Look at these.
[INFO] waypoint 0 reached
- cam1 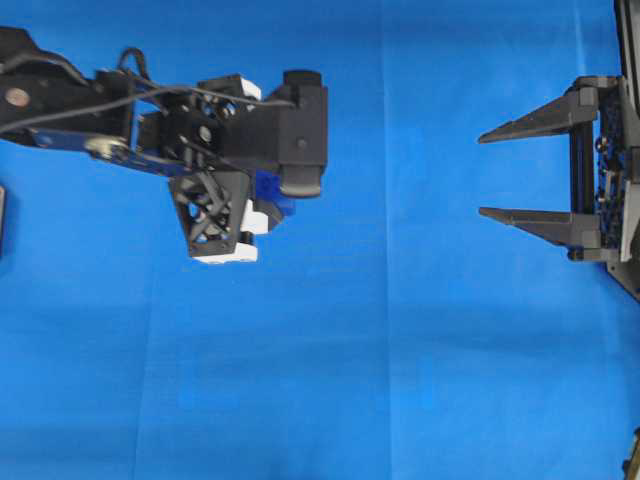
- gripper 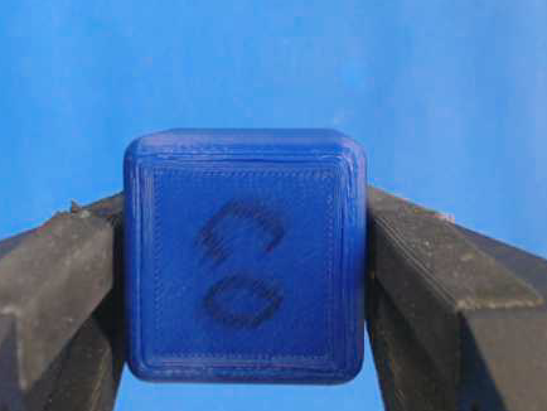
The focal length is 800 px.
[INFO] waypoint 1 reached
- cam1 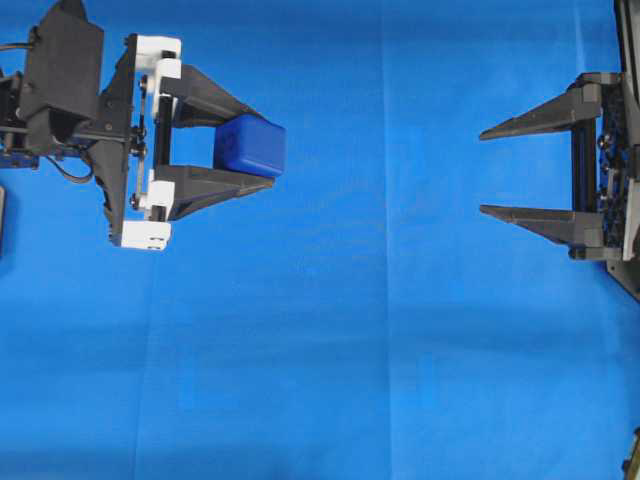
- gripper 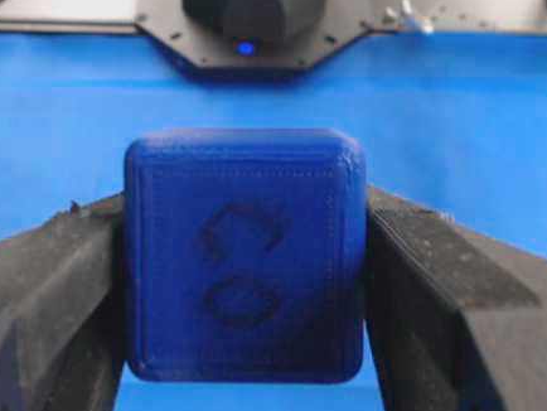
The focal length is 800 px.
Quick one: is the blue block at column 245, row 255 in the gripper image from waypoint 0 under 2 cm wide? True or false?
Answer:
False
